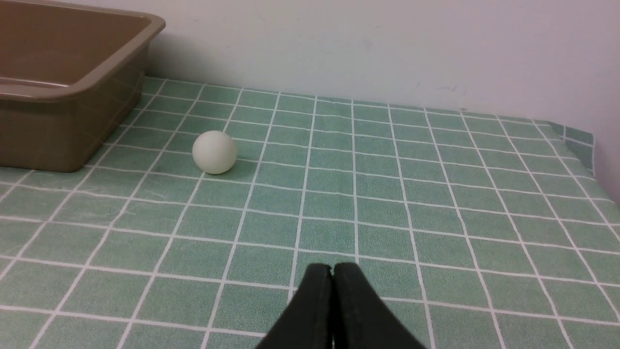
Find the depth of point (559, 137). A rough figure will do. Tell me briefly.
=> It's roughly 571 millimeters from the lens.
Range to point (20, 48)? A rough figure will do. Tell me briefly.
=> It's about 502 millimeters away.
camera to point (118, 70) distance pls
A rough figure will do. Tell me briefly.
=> The depth is 384 millimeters.
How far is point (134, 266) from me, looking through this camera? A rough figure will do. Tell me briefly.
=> About 315 millimeters from the camera.
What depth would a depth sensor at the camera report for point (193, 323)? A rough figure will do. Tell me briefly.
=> About 282 millimeters.
